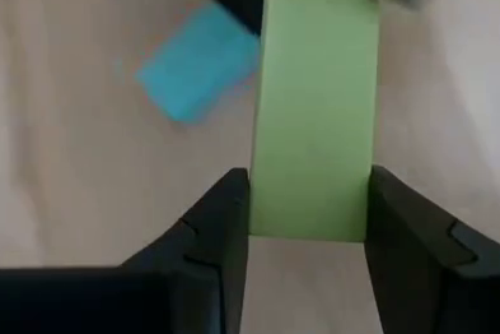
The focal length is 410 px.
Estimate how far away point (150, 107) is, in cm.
18.4
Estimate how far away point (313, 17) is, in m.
0.108
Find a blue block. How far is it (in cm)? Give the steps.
Pixel: (206, 59)
Opposite edges: (173, 37), (226, 90)
Size in pixels = √((226 − 173)² + (90 − 37)²) = 75 px
Real size ≈ 3.1 cm
Distance from the camera = focal length × real size ÷ size in pixels = 410 × 3.1 ÷ 75 = 16.9 cm
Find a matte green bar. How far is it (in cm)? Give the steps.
Pixel: (311, 167)
Opposite edges: (257, 111), (373, 120)
Size in pixels = √((373 − 257)² + (120 − 111)²) = 116 px
Real size ≈ 2.9 cm
Distance from the camera = focal length × real size ÷ size in pixels = 410 × 2.9 ÷ 116 = 10.2 cm
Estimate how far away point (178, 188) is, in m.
0.174
